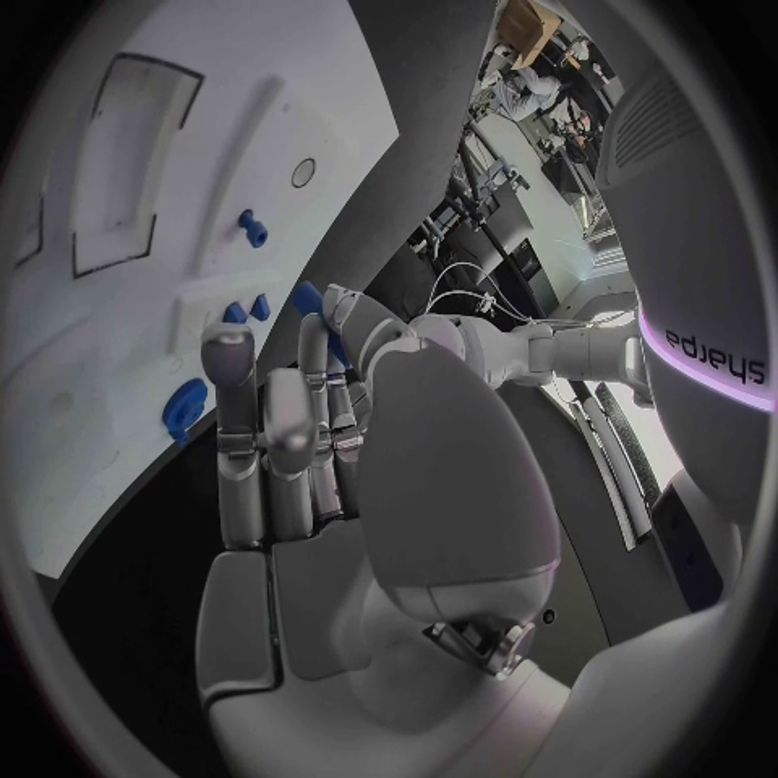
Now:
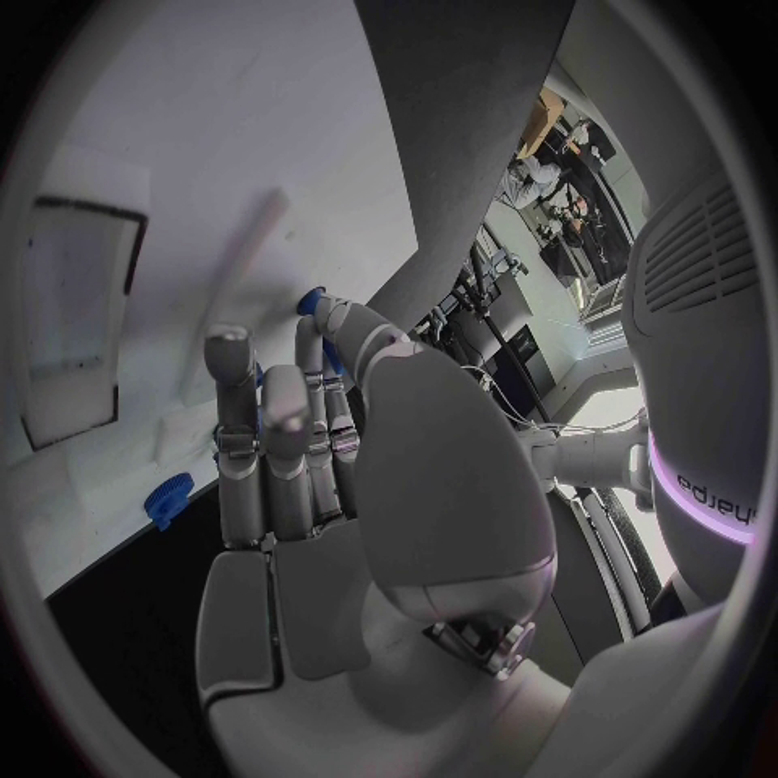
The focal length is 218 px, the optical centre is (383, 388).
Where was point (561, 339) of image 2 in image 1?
[565, 258]
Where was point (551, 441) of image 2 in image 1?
[548, 334]
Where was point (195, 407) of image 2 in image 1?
[208, 280]
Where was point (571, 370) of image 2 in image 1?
[575, 290]
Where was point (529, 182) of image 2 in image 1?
[526, 94]
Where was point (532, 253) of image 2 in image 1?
[533, 167]
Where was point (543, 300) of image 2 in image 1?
[545, 215]
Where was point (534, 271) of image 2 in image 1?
[535, 186]
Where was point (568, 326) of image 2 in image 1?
[571, 245]
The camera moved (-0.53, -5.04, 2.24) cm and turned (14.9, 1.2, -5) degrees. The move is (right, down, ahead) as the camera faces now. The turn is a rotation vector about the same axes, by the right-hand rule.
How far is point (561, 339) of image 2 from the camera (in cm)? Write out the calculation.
Match in image 1: (565, 258)
Lens distortion: too large to triangulate
Depth ~ 253.9 cm
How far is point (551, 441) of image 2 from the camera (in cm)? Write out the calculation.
Match in image 1: (548, 334)
Lens distortion: too large to triangulate
Depth ~ 37.8 cm
